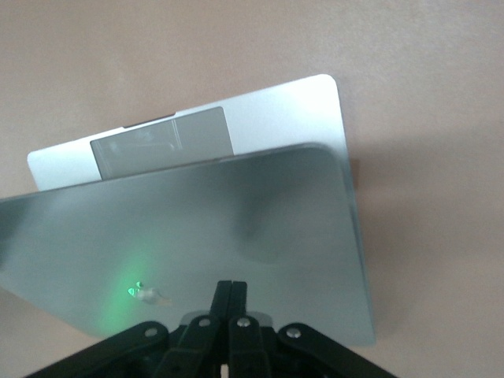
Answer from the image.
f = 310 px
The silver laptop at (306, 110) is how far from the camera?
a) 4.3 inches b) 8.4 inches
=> b)
